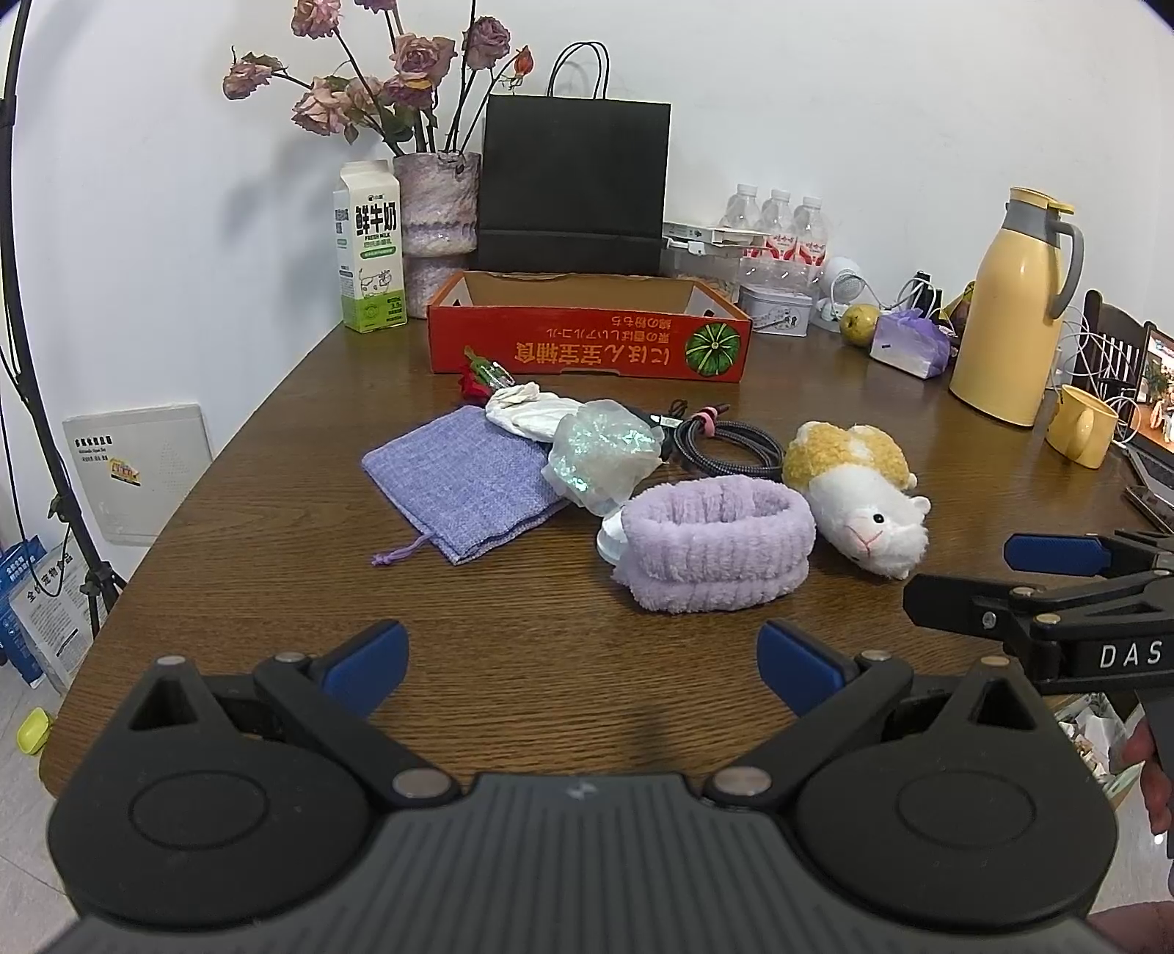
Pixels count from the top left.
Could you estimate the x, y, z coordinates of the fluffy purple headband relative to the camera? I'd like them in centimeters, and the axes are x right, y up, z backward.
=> 5.9, -2.3, -23.7
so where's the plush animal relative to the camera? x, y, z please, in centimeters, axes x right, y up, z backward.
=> 15.9, 0.6, -29.4
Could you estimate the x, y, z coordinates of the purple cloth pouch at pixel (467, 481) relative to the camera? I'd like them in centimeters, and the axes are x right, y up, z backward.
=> -7.1, 0.4, -32.8
